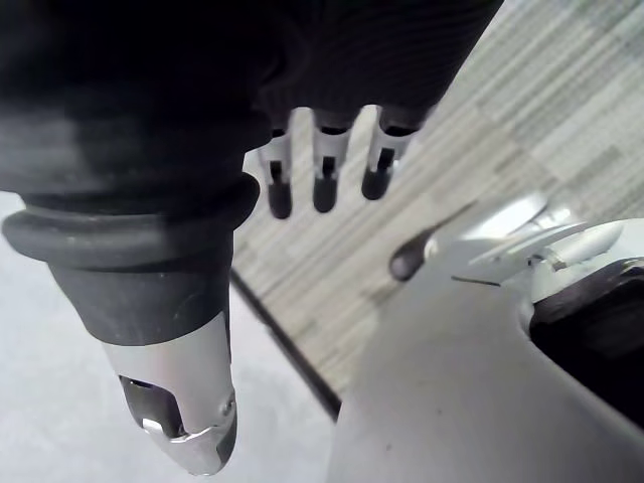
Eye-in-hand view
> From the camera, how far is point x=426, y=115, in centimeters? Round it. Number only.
11
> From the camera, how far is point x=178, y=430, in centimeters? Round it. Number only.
7
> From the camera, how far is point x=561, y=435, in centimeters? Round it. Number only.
8
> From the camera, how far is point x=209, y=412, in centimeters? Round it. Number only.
8
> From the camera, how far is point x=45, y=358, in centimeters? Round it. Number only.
29
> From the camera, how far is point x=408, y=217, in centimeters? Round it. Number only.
56
